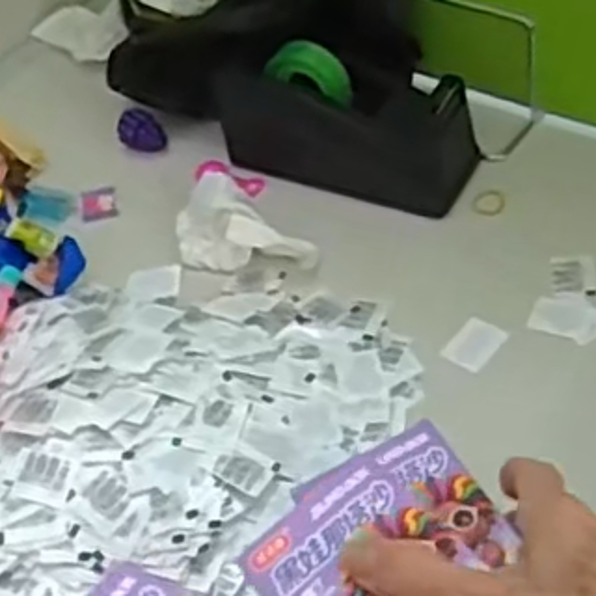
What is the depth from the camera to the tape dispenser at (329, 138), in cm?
62.9
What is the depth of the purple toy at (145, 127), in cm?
69.0
